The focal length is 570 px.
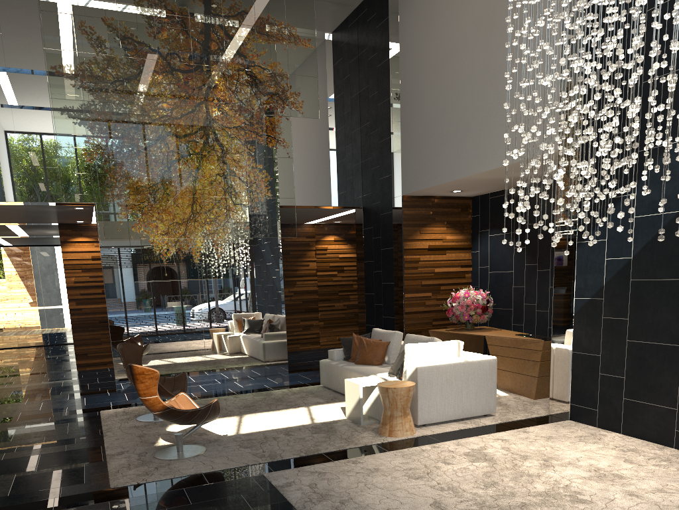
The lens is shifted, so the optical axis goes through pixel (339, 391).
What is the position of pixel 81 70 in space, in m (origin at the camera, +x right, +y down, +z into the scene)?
(-3.24, -4.04, 7.19)

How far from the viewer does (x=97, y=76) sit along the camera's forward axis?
727 centimetres

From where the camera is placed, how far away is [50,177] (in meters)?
8.03

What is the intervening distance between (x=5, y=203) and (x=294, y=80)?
14.6 ft

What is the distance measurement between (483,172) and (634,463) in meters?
4.10

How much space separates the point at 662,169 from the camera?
4.88 m

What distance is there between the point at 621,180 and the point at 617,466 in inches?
104

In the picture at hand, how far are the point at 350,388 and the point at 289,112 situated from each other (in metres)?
4.52

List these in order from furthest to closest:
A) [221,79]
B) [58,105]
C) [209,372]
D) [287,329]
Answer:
1. [287,329]
2. [209,372]
3. [221,79]
4. [58,105]

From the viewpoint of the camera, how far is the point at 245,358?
9597 millimetres

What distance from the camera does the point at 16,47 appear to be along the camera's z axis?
7630 millimetres

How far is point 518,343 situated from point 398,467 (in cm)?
344

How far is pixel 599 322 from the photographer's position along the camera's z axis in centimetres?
566

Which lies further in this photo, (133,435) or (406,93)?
(406,93)

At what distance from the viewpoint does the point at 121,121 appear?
294 inches

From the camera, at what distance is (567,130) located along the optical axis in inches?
167

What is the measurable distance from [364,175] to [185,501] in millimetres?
7300

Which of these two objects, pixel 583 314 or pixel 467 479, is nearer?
pixel 467 479

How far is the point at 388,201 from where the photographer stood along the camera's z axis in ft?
30.0

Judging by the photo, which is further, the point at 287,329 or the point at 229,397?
the point at 287,329

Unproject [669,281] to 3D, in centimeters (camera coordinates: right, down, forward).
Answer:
(284, -96, 493)

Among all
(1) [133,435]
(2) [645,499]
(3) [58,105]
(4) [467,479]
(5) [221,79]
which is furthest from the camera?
(5) [221,79]

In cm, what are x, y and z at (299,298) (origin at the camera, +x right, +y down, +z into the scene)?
(-90, -211, 1284)
